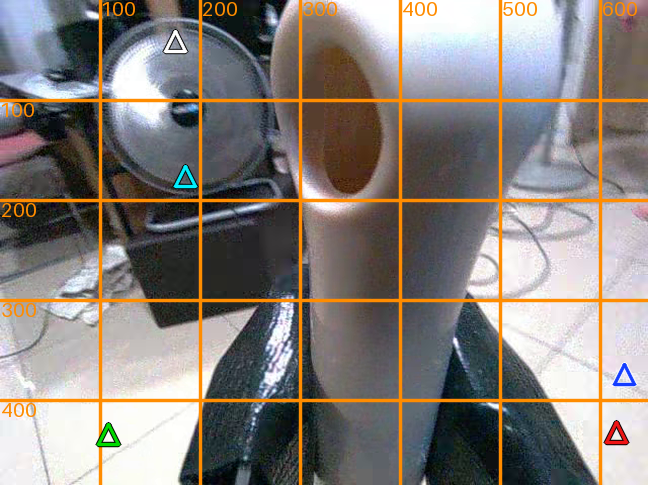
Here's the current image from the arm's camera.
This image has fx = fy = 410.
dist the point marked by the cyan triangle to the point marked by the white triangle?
31.6 cm.
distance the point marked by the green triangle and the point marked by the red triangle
103.3 cm.
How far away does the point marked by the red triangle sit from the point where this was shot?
78.4 cm.
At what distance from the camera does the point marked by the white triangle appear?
96.1 cm.
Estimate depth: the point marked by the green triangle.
88.7 cm.
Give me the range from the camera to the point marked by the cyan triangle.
101.2 cm.
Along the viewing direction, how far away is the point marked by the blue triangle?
87.5 cm.
